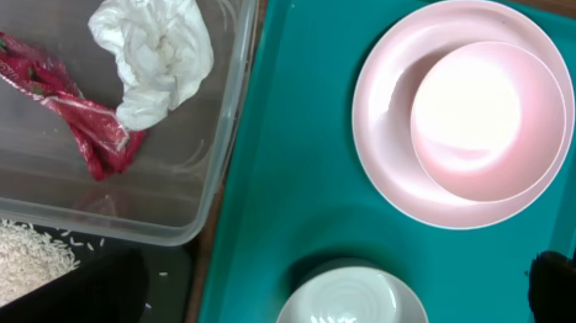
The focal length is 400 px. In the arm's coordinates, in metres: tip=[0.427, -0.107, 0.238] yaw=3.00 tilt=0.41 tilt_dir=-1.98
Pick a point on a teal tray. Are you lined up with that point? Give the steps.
Teal tray: pixel (307, 215)
Where the gripper would land: (306, 148)
Gap right in the picture ≈ 0.001 m
Gap up in the picture ≈ -0.056 m
Picture right, in the arm's axes = (cos(yaw), sin(yaw)) = (cos(3.00), sin(3.00)) = (-0.990, 0.141)
Picture up, in the arm's axes = (-sin(yaw), cos(yaw)) = (-0.141, -0.990)
Move = gap right * picture right + gap up * picture up = 0.001 * (-0.990, 0.141) + (-0.056) * (-0.141, -0.990) = (0.007, 0.056) m
Goal = tip + move = (0.427, -0.107) + (0.007, 0.056) = (0.434, -0.051) m
Length of the move = sqrt(0.007^2 + 0.056^2) = 0.056 m
Lined up (within 0.02 m)? 0.056 >= 0.02, so no
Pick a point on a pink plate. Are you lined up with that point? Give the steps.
Pink plate: pixel (460, 21)
Where the gripper would land: (306, 148)
Gap right in the picture ≈ 0.123 m
Gap up in the picture ≈ 0.103 m
Picture right, in the arm's axes = (cos(yaw), sin(yaw)) = (cos(3.00), sin(3.00)) = (-0.990, 0.141)
Picture up, in the arm's axes = (-sin(yaw), cos(yaw)) = (-0.141, -0.990)
Move = gap right * picture right + gap up * picture up = 0.123 * (-0.990, 0.141) + 0.103 * (-0.141, -0.990) = (-0.136, -0.085) m
Goal = tip + move = (0.427, -0.107) + (-0.136, -0.085) = (0.291, -0.192) m
Length of the move = sqrt((-0.136)^2 + (-0.085)^2) = 0.160 m
Lined up (within 0.02 m)? 0.160 >= 0.02, so no
